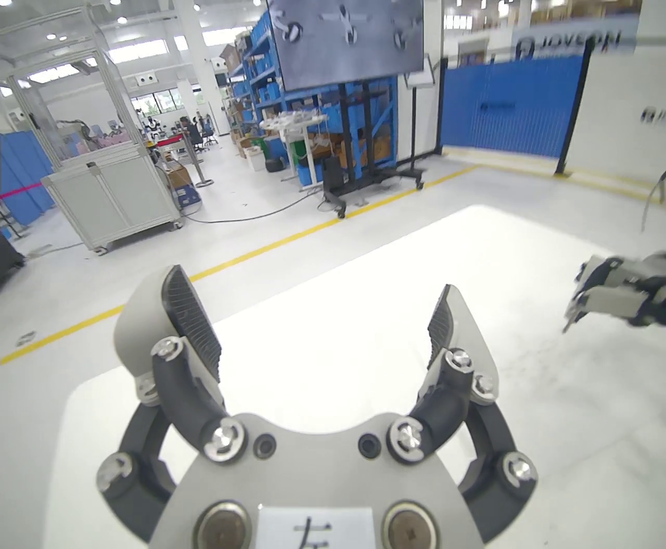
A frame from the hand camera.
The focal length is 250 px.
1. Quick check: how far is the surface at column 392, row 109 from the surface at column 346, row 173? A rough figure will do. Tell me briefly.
Roughly 0.9 meters in a straight line.
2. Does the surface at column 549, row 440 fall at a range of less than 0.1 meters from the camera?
no
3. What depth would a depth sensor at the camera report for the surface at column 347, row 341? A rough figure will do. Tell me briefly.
About 0.4 meters from the camera.
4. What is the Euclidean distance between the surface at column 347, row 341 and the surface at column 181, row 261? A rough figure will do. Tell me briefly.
roughly 2.1 meters
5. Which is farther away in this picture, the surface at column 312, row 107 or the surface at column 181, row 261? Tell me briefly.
Farther: the surface at column 312, row 107
